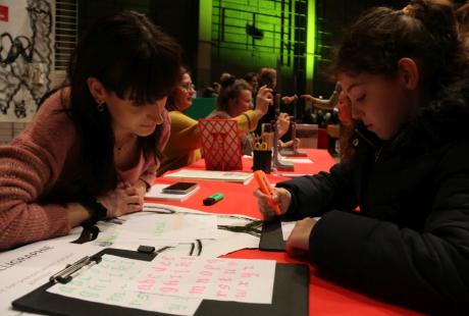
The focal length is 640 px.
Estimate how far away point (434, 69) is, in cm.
111.3
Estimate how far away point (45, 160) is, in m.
1.189
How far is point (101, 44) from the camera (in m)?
1.251
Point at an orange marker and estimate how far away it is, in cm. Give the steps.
Position in the image: (266, 190)
Edges: (256, 170), (279, 214)
Span in pixels = sqrt((279 - 256)**2 + (214 - 170)**2) = 50 px
True span ~ 10.4 cm
Distance from the camera = focal length * true span / span in pixels = 640 * 10.4 / 50 = 133.1 cm
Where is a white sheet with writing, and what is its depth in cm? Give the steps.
Position in the image: (172, 281)
Edges: (48, 290), (272, 279)
Span in pixels = sqrt((272 - 48)**2 + (290 - 279)**2) = 224 px
True span ~ 34.2 cm
Distance from the camera = focal length * true span / span in pixels = 640 * 34.2 / 224 = 97.7 cm
